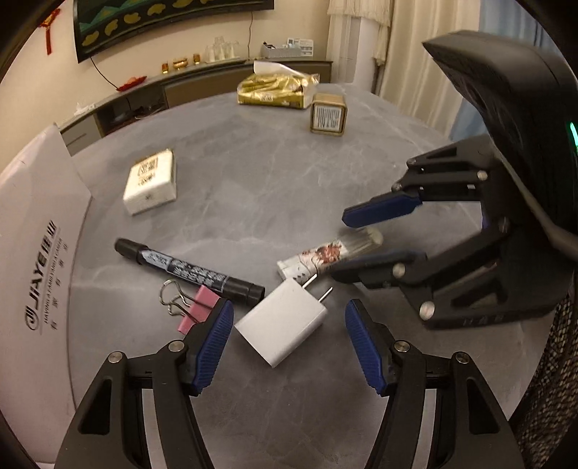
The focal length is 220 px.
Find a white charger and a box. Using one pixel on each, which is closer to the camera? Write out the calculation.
White charger: pixel (284, 319), depth ≈ 10.9 cm
Box: pixel (151, 184), depth ≈ 16.9 cm
Compare the depths: 10.9 < 16.9
Closer to the camera: white charger
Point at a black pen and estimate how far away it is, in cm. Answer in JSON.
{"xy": [233, 289], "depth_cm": 12.8}
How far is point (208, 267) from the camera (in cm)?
15.0
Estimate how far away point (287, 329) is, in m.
0.106
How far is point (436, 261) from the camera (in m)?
0.088
